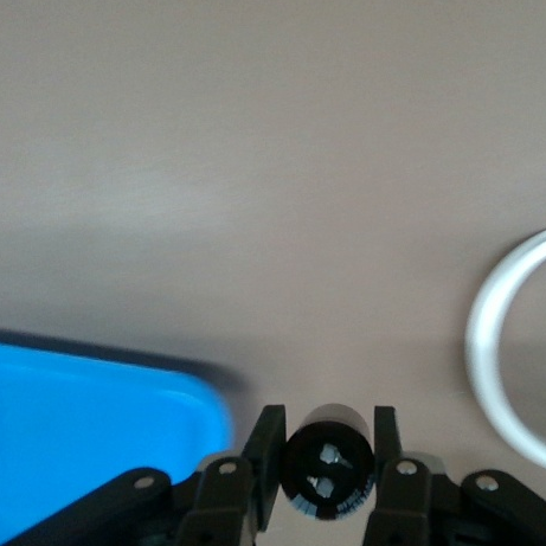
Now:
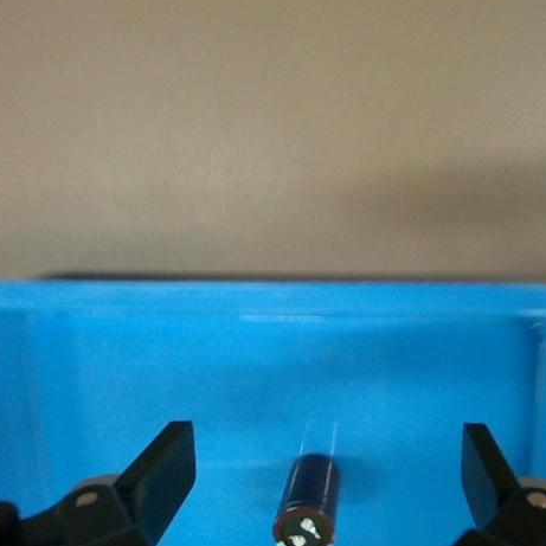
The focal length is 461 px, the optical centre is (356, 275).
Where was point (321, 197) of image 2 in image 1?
[39, 284]
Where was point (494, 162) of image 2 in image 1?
[168, 278]
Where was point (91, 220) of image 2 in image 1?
out of view
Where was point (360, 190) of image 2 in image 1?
[68, 283]
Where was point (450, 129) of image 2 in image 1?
[138, 249]
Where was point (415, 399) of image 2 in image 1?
[95, 451]
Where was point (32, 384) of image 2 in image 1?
out of view
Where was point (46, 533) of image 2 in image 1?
on the gripper
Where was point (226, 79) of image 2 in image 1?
out of view
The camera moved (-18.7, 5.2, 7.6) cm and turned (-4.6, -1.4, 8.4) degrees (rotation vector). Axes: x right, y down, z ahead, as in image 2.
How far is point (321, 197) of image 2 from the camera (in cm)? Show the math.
In image 1: (39, 284)
Lens distortion: small
With the camera's turn undone = (39, 284) rotated by (4.6, 1.4, -8.4) degrees = (58, 292)
Disparity in x = 58 - 321 = -263 px
Pixels from centre = 58 - 356 = -298 px
Depth = (focal length × move right - pixels from centre × move ahead) / disparity = (461 × (-18.7) - (-298) × 7.6) / (-263) = (-8620.7 - (-2264.8)) / (-263) = -6355.9 / (-263) = 24.2 cm
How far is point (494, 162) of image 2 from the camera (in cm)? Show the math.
In image 1: (168, 278)
Lens distortion: small
With the camera's turn undone = (168, 278) rotated by (4.6, 1.4, -8.4) degrees = (181, 268)
Disparity in x = 181 - 494 = -313 px
Pixels from centre = 181 - 356 = -175 px
Depth = (focal length × move right - pixels from centre × move ahead) / disparity = (461 × (-18.7) - (-175) × 7.6) / (-313) = (-8620.7 - (-1330)) / (-313) = -7290.7 / (-313) = 23.3 cm
